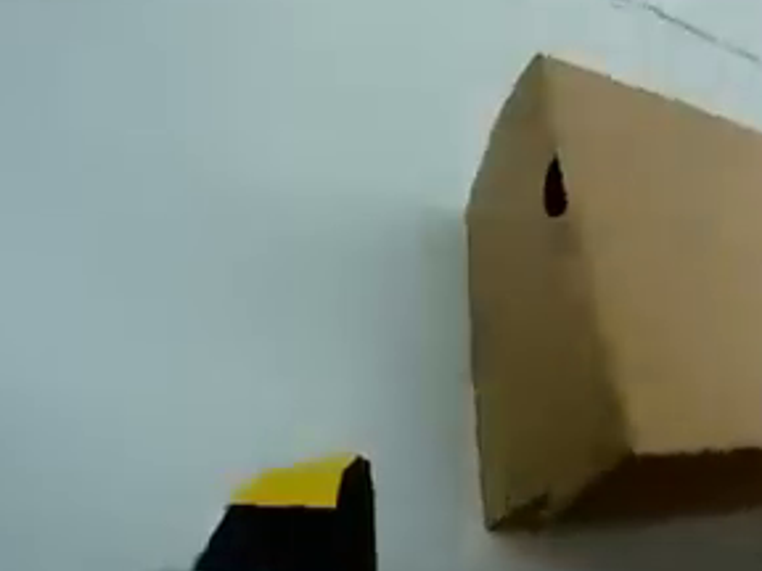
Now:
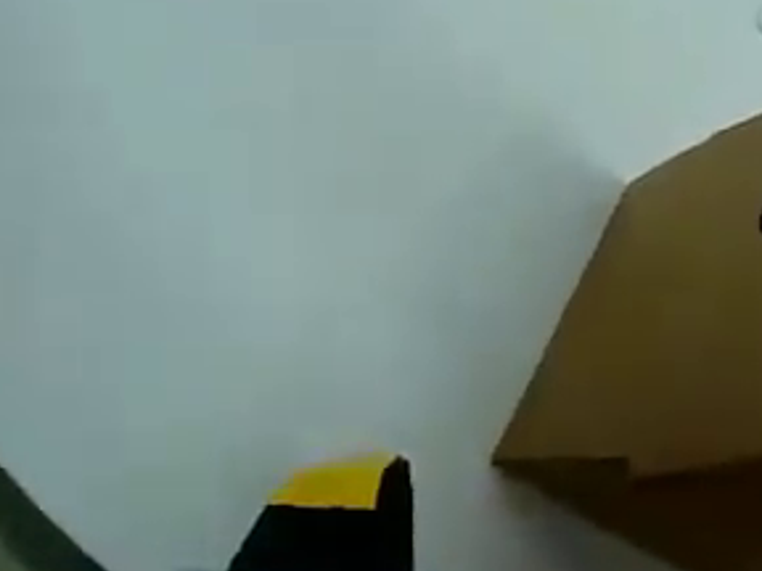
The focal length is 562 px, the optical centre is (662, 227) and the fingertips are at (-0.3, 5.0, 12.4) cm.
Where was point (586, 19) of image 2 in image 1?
[351, 80]
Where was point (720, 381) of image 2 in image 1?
[575, 377]
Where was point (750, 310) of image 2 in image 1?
[565, 303]
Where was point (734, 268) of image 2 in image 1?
[543, 262]
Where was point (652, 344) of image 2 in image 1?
[524, 358]
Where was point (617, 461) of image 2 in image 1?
[545, 487]
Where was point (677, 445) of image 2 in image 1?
[573, 464]
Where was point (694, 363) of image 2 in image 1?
[554, 365]
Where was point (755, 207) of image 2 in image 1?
[539, 190]
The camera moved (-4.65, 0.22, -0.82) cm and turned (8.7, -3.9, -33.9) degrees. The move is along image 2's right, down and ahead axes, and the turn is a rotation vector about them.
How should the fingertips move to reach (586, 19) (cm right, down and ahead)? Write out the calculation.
Match in image 1: (351, 80)
Lens distortion: too large to triangulate
Depth ≈ 29.7 cm
Right of the camera ≈ -4.3 cm
Down from the camera ≈ -11.6 cm
From the fingertips = (right, down, depth) - fingertips = (-4.3, -11.6, 29.7) - (-0.3, 5.0, 12.4) = (-4.0, -16.6, 17.3) cm
Would closing now pinch that exact spot? no
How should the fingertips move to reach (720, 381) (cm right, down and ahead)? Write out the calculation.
Match in image 1: (575, 377)
Lens distortion: small
With the camera's turn undone = (575, 377) rotated by (-8.7, 3.9, 33.9) degrees = (513, 398)
Parallax in x = 513 - 720 = -207 px
Pixels from centre = 513 - 662 = -149 px
Depth = (focal length · move right - pixels from centre · move ahead) / parallax = (562 · (-4.65) - (-149) · (-0.82)) / (-207) = (-2613.3 - 122.18) / (-207) = -2735.48 / (-207) = 13.2 cm
Right of the camera ≈ 1.4 cm
Down from the camera ≈ 3.8 cm
From the fingertips = (right, down, depth) - fingertips = (1.4, 3.8, 13.2) - (-0.3, 5.0, 12.4) = (1.7, -1.2, 0.8) cm
Would closing now pinch that exact spot? maybe
